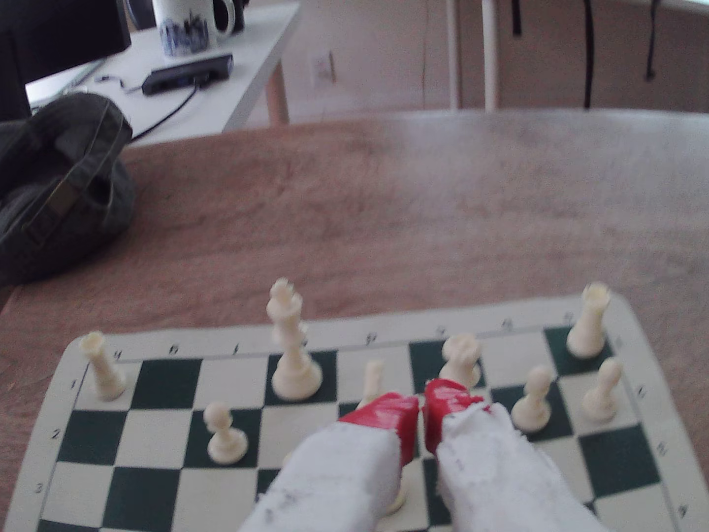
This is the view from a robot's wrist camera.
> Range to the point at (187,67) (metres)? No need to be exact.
Its depth is about 0.70 metres.
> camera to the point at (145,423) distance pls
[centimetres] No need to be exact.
28 centimetres.
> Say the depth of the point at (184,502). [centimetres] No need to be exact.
The camera is 25 centimetres from the point at (184,502).
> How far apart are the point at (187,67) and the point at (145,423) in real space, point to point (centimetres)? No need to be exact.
It's about 54 centimetres.
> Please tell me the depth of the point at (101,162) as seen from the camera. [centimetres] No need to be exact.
Roughly 38 centimetres from the viewpoint.
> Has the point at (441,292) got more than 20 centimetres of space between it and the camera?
yes
